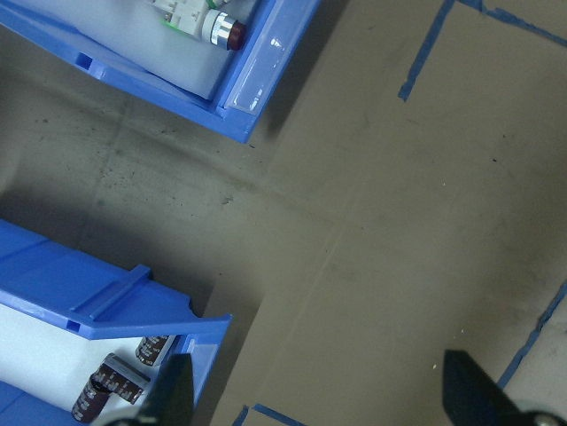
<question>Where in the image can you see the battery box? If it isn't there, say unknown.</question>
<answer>(107, 329)</answer>
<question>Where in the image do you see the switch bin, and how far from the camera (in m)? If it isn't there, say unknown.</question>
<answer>(258, 80), 0.337 m</answer>
